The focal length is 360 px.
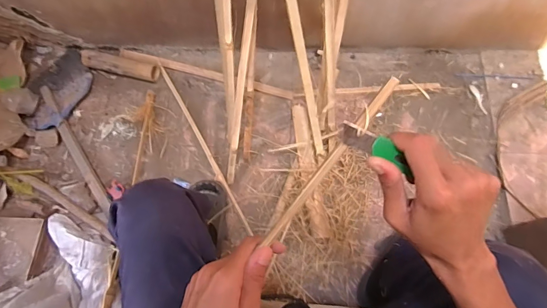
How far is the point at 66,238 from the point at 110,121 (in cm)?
38.3

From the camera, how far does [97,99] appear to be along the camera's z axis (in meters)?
1.170

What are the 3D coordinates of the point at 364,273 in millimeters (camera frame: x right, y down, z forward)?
(239, 313, 943)

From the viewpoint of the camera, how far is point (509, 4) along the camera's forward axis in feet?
3.172

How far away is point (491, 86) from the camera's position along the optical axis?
1.100 metres

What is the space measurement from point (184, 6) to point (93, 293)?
80.4cm

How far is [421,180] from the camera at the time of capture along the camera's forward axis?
0.303 meters

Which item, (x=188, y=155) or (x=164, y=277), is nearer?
(x=164, y=277)

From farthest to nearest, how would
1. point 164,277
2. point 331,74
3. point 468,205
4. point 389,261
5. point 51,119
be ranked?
point 51,119, point 331,74, point 389,261, point 164,277, point 468,205

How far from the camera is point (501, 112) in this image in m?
1.063

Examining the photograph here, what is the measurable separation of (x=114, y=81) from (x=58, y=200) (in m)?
0.419

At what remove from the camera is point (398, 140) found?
1.037 ft

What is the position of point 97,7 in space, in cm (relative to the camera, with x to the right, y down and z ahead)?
(-51.5, -42.8, 105.2)

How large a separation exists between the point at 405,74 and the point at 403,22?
177 millimetres

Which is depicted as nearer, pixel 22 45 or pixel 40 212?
pixel 40 212

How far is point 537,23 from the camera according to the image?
1026 millimetres

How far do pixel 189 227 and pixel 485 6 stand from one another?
3.204ft

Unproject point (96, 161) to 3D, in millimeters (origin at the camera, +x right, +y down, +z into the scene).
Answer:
(-539, 23, 1095)

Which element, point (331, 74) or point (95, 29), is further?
point (95, 29)

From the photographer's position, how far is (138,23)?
1118 millimetres

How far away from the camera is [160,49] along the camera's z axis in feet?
4.006

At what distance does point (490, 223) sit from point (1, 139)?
1.407 meters

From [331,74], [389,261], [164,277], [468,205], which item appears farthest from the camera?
[331,74]
